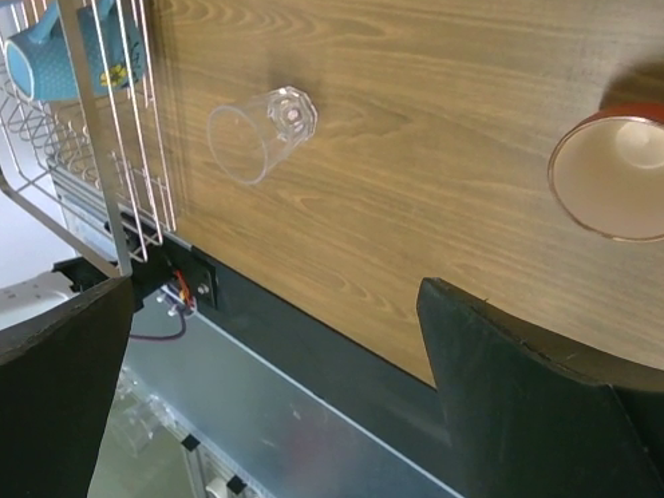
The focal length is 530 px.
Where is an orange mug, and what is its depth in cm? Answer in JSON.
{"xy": [623, 172], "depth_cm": 24.9}
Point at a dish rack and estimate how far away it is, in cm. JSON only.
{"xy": [102, 141], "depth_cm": 47.3}
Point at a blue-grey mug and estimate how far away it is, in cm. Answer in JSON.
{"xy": [36, 51], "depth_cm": 43.5}
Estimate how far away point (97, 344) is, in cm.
11.5
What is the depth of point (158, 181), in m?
0.644
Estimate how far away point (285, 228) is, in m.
0.521
